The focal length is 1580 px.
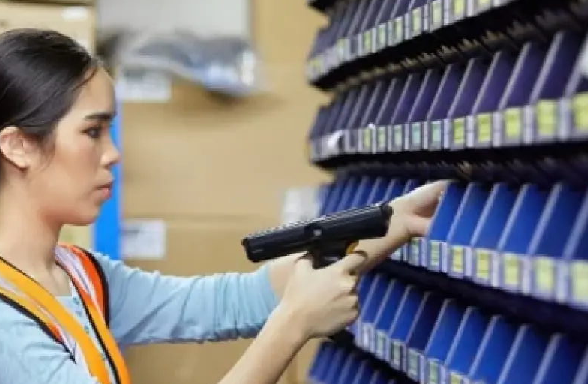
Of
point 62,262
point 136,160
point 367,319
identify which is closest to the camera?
point 62,262

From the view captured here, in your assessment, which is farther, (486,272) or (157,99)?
(157,99)

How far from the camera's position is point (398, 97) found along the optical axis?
11.1ft

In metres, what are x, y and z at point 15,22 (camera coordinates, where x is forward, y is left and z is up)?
(5.16, 0.91, 0.55)

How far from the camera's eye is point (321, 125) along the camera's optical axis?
424 cm

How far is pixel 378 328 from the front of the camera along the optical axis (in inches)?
133

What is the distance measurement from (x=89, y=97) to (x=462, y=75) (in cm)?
71

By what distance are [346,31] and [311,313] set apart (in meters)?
1.43

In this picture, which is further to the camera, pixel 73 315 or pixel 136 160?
pixel 136 160

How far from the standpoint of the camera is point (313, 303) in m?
2.58

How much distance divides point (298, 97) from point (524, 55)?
3.15 m

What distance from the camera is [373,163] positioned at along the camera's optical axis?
3.70 meters

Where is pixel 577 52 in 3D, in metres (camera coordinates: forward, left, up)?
(2.35, -0.41, 0.20)

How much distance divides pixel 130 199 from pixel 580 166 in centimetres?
344

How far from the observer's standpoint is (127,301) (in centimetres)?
306

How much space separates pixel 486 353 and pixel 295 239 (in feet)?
1.23

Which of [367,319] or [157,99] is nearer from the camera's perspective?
[367,319]

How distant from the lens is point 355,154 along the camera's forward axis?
3.78 metres

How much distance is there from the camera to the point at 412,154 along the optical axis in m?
3.24

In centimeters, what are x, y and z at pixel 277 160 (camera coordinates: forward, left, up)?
(564, 6, 11)

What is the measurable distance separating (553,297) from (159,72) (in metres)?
3.60

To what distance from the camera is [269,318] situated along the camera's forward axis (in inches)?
103

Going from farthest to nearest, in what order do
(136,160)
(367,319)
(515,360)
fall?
(136,160)
(367,319)
(515,360)
